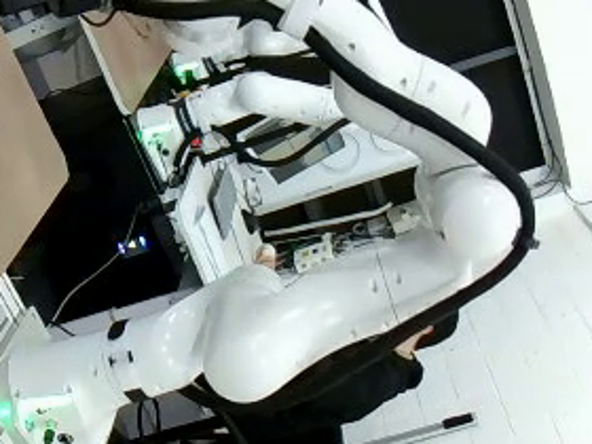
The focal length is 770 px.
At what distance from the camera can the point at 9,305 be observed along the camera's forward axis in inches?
41.75

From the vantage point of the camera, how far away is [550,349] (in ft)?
12.478

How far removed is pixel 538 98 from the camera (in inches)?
199.37

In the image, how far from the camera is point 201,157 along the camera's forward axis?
7.831 ft

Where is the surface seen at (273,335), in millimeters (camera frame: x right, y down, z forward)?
(-25, 134, 906)

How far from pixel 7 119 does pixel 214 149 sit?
4.949 feet

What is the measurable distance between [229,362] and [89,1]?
1.496 ft

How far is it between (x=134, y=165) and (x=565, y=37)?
3276mm

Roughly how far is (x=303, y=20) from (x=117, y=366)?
49.8 centimetres

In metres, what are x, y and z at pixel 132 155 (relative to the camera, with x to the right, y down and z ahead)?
(-0.527, -0.220, 2.449)

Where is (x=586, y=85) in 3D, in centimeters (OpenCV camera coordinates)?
(191.3, -89.8, 474.6)

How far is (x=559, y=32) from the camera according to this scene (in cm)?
458.0

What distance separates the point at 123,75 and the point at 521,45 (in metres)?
3.543

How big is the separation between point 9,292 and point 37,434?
22.9 centimetres

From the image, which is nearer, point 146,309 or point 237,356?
point 237,356

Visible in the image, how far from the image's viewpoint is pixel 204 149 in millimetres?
2398

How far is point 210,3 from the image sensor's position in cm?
83.2

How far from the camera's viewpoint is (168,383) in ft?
3.274

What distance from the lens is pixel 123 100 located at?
2.013m
